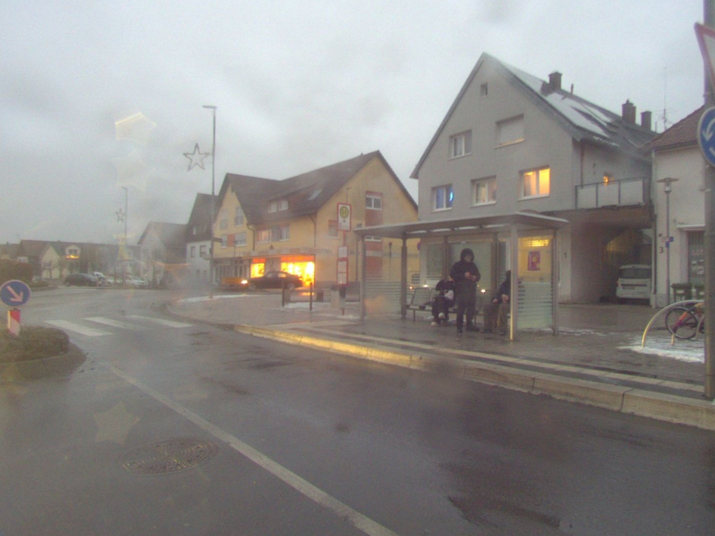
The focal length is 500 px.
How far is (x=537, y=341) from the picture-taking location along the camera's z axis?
9.24 m

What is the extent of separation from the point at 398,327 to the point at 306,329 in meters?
2.26

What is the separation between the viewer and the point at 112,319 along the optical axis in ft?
49.3

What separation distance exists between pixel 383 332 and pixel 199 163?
14620 mm

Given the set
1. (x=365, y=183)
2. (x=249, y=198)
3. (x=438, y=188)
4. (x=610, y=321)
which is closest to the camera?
(x=610, y=321)

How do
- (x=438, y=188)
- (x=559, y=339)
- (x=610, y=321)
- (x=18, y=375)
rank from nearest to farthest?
(x=18, y=375) → (x=559, y=339) → (x=610, y=321) → (x=438, y=188)

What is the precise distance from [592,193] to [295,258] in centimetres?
2537

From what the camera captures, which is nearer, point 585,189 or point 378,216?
point 585,189

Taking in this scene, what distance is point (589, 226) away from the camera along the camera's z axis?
2230 cm

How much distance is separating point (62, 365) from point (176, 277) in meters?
71.7

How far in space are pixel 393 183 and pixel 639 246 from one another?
24.1 meters

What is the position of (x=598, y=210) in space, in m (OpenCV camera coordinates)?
(9.87, -2.28, 20.28)

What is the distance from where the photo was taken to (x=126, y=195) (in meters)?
42.5

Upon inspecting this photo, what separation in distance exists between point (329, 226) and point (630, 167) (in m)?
23.3

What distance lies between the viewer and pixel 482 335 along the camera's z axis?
10425 millimetres

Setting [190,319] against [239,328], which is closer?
[239,328]

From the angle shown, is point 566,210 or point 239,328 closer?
point 239,328

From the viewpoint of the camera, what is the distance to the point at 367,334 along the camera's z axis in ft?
33.3

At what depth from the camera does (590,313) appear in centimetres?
2316

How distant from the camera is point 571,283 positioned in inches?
873

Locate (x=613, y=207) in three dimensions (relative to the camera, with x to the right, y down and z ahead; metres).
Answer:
(10.23, -2.33, 19.83)

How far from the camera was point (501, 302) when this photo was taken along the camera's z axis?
10.4m

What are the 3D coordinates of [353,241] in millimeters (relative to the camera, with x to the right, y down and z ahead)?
(-332, -2279, 43311)
